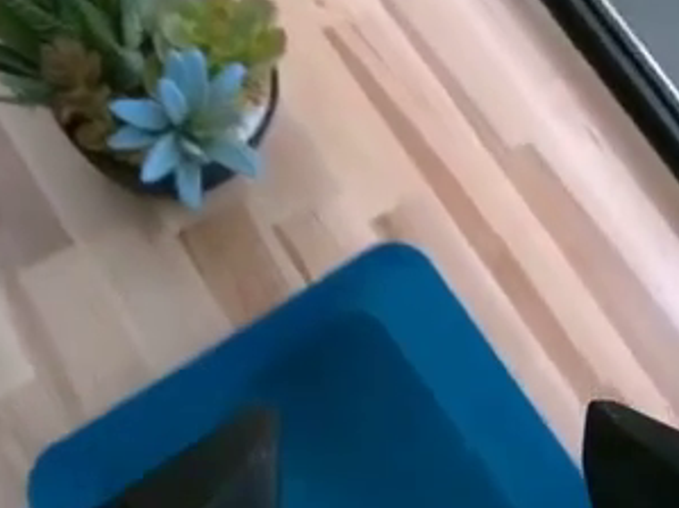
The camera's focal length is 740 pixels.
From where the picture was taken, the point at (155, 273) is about 37.1 cm away.
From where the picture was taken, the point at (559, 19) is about 46.8 cm away.
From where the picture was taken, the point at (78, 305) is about 35.9 cm away.
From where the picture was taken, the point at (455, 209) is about 41.2 cm away.
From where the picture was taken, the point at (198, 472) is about 7.9 cm away.
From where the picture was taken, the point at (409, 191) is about 41.1 cm away.
